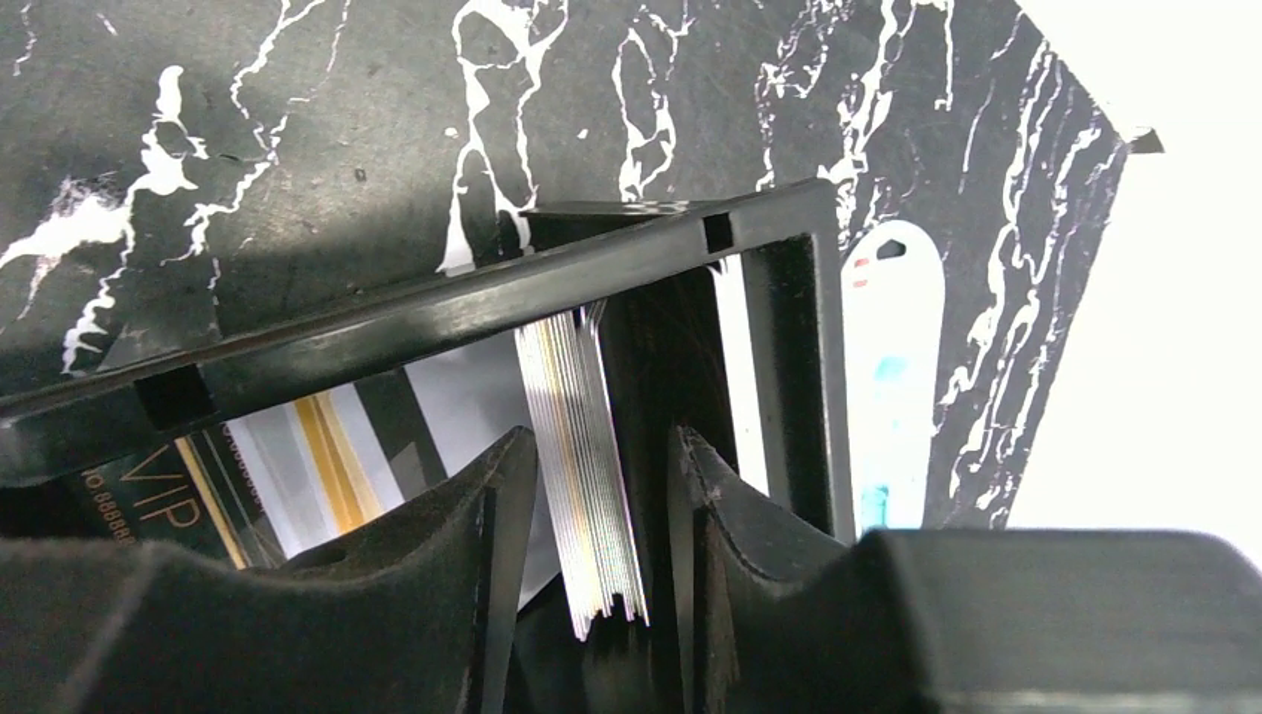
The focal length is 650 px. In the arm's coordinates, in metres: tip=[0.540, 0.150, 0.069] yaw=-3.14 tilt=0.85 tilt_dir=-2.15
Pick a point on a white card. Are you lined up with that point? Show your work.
White card: pixel (892, 271)
Spot straight below the gripper: (559, 420)
Error right in the picture ~ 0.176 m
Error up in the picture ~ 0.031 m
Picture right, in the arm's axes = (cos(yaw), sin(yaw)) = (cos(-3.14), sin(-3.14)) = (-1.000, -0.002)
Picture up, in the arm's axes = (-sin(yaw), cos(yaw)) = (0.002, -1.000)
Move = error right * picture right + error up * picture up = 0.176 * (-1.000, -0.002) + 0.031 * (0.002, -1.000) = (-0.176, -0.031) m
Goal = tip + move = (0.540, 0.150) + (-0.176, -0.031) = (0.364, 0.119) m
Length of the move = sqrt((-0.176)**2 + (-0.031)**2) = 0.179 m
Lined up (within 0.02 m)? 0.179 >= 0.02, so no
